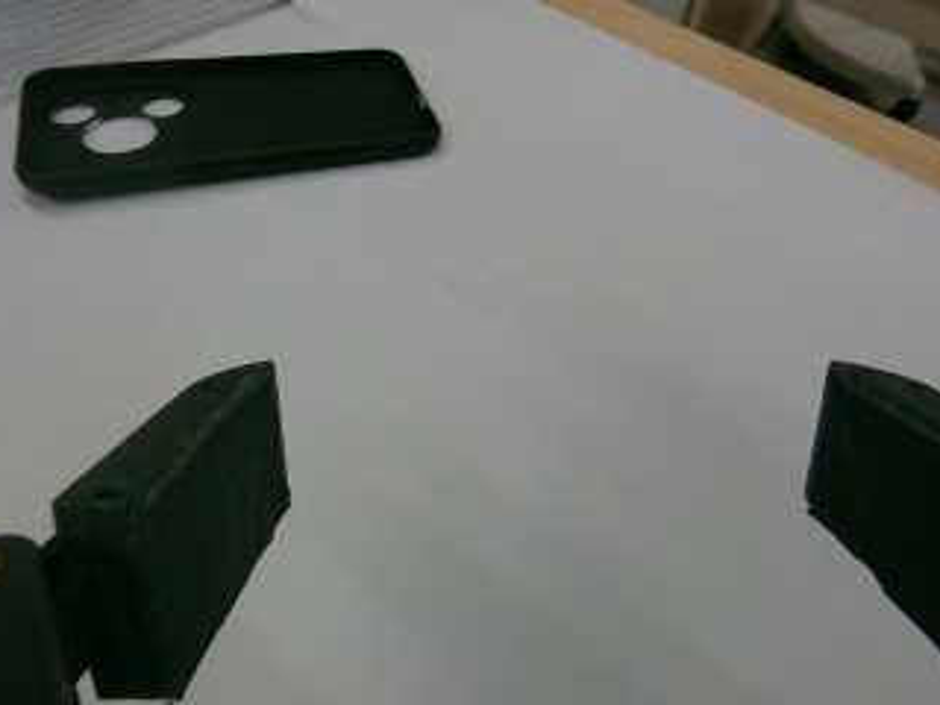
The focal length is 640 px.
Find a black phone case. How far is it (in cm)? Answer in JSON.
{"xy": [280, 113], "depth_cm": 29.0}
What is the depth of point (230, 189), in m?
0.257
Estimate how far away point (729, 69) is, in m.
0.402
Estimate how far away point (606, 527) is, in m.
0.184
